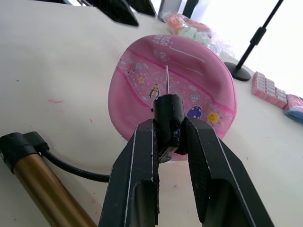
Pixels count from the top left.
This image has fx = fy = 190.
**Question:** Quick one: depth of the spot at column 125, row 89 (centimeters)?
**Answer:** roughly 26.5 cm

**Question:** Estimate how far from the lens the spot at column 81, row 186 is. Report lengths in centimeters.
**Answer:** roughly 21.1 cm

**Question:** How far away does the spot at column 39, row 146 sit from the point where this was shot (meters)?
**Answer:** roughly 0.221 m

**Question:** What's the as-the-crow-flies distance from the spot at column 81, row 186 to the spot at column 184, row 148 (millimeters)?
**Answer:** roughly 165 mm

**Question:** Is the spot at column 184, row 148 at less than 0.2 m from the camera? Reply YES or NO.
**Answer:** YES

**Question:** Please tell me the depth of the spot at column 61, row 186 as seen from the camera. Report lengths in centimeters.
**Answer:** roughly 18.3 cm

